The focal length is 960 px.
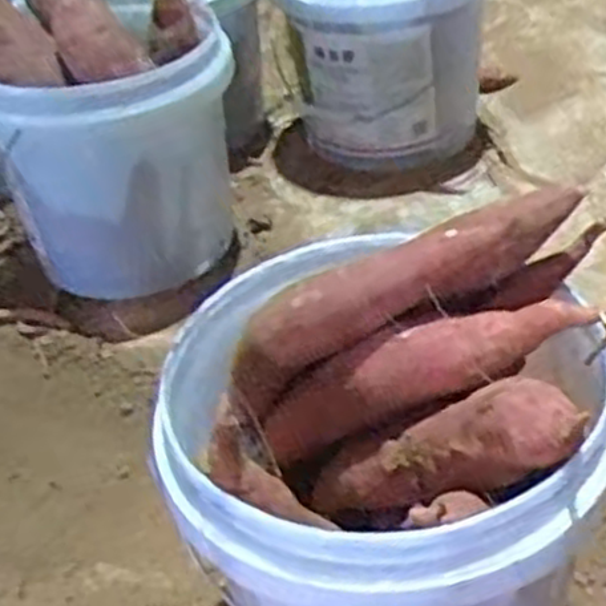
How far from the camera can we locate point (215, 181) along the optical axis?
856mm

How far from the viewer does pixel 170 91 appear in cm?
72.9

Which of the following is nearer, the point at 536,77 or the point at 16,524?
the point at 16,524

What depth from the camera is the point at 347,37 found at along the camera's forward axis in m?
0.887

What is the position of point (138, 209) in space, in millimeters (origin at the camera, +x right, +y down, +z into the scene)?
(-134, -76, 798)

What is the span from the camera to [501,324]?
1.320 feet

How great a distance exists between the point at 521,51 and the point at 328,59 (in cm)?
37.0

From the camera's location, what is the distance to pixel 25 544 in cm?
63.1

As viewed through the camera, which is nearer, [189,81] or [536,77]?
[189,81]

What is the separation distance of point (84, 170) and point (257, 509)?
0.455m

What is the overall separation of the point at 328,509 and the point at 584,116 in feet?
2.277

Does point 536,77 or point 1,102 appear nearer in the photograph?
point 1,102

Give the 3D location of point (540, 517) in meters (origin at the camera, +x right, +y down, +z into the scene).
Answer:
(0.090, 0.082, 0.360)

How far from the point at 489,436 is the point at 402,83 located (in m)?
0.575

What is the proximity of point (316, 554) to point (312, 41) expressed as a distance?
0.647 meters

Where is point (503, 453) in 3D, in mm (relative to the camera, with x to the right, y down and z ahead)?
(79, 60, 378)

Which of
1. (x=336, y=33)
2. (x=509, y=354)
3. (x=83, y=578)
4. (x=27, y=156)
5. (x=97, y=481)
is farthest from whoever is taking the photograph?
(x=336, y=33)

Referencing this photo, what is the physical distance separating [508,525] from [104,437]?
16.48 inches

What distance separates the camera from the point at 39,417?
73.8 cm

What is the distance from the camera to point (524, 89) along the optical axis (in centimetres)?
109.4

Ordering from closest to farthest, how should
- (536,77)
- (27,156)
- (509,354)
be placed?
(509,354), (27,156), (536,77)

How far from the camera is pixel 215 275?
86.9 cm

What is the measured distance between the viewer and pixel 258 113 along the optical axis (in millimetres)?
1107
